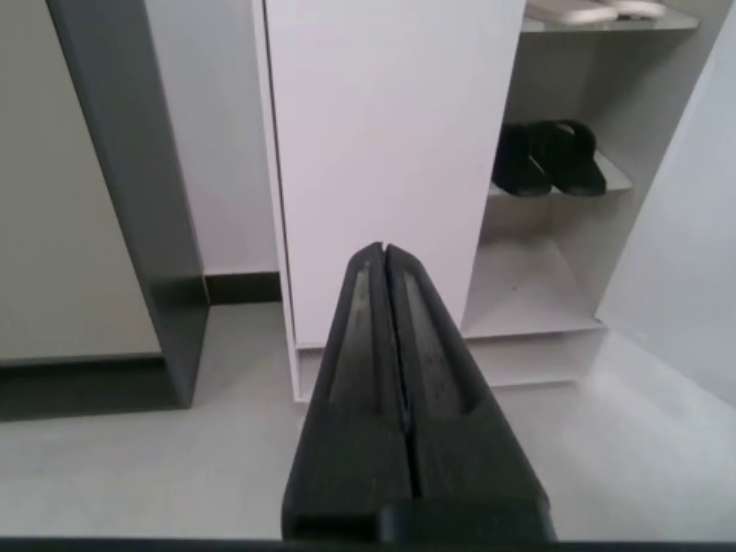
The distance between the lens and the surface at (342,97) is 19.4 inches.
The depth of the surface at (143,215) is 24.0 inches.
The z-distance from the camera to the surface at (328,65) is 18.6 inches.
